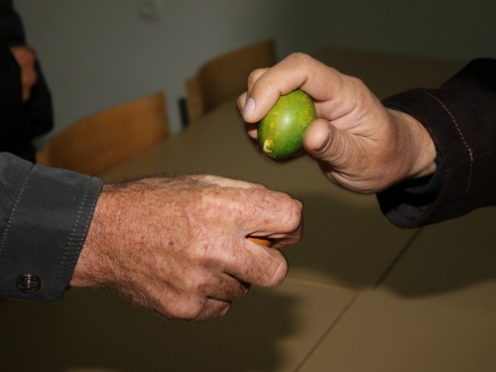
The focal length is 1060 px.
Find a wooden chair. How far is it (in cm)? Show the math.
Location: (108, 137)
Edge pixels: (38, 163), (166, 113)
Size in pixels = sqrt((166 - 38)^2 + (163 - 113)^2) = 137 px
Real size ≈ 37.0 cm
Depth = focal length * real size / size in pixels = 1060 * 37.0 / 137 = 286.3 cm
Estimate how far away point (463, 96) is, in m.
2.005
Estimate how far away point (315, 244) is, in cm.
228.0
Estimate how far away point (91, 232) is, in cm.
174.9
